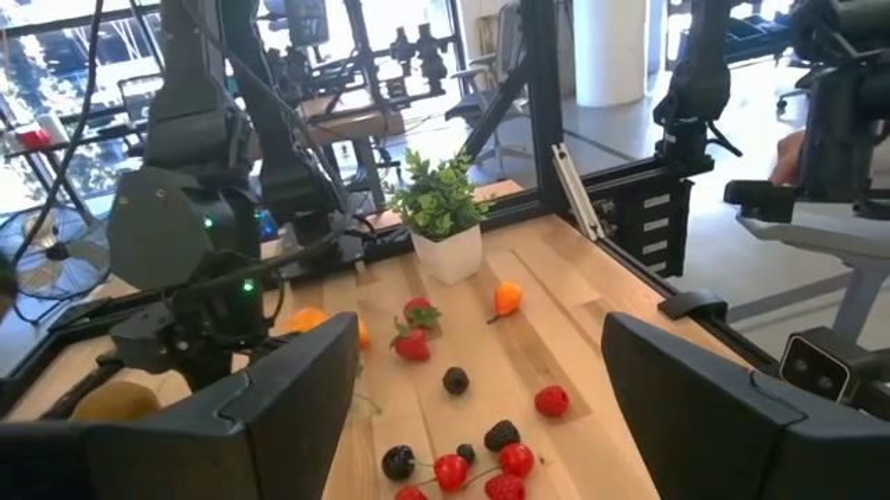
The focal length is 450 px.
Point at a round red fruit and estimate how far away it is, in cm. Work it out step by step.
Location: (518, 457)
Opposite edges: (499, 460), (534, 460)
Span in pixels = 534 - 499 = 35 px
Physical span ≈ 2.4 cm
Depth = focal length × physical span / span in pixels = 450 × 2.4 / 35 = 30.9 cm
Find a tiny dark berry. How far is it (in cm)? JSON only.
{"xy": [465, 450], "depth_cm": 33.7}
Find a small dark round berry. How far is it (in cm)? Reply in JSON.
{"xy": [397, 463], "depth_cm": 32.9}
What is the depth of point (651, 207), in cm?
72.1
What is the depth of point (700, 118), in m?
0.683
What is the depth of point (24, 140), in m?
3.456
